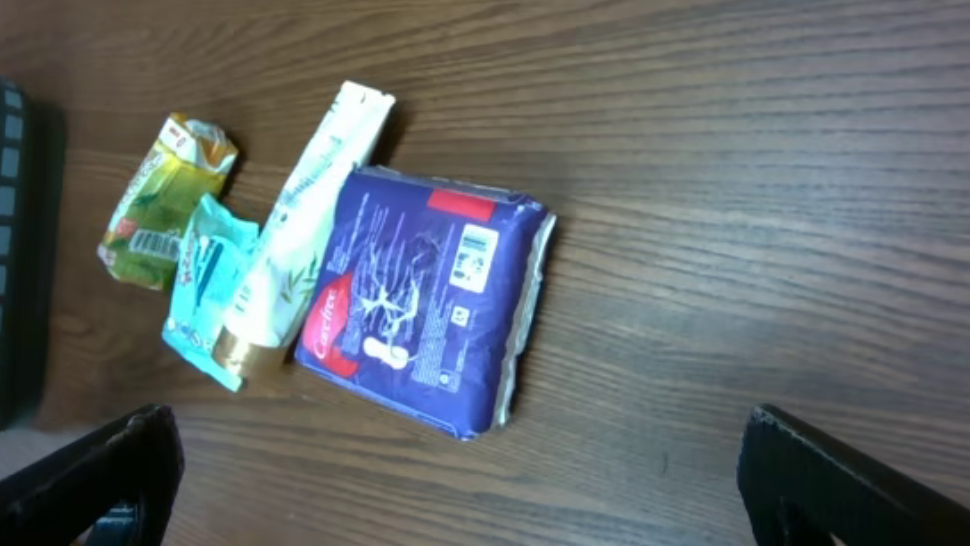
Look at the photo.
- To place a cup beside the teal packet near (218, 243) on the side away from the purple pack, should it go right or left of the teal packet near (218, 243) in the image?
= left
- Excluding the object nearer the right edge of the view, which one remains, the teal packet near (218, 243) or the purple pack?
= the teal packet
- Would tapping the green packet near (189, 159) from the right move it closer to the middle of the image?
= no
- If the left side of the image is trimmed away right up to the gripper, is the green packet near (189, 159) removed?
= yes
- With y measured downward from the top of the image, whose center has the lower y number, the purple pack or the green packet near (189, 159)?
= the green packet
